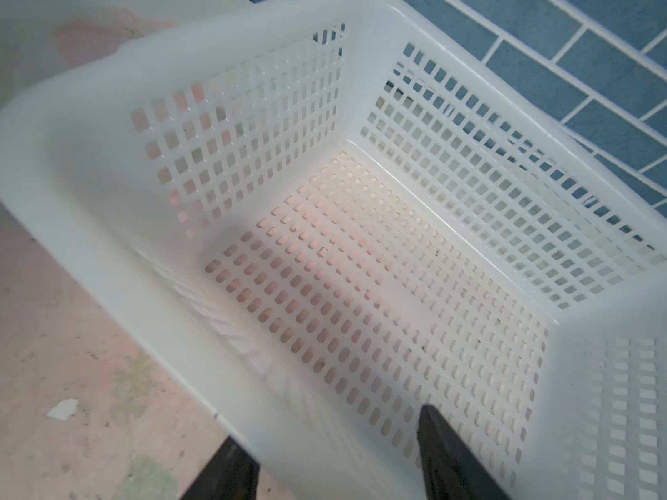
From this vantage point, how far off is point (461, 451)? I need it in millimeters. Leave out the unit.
70
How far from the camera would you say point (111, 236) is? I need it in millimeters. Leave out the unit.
87
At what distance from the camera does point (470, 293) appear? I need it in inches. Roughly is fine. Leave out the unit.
10
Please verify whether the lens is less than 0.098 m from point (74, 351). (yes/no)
No
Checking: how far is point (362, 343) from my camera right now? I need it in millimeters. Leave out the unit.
202
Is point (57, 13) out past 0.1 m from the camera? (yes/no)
Yes
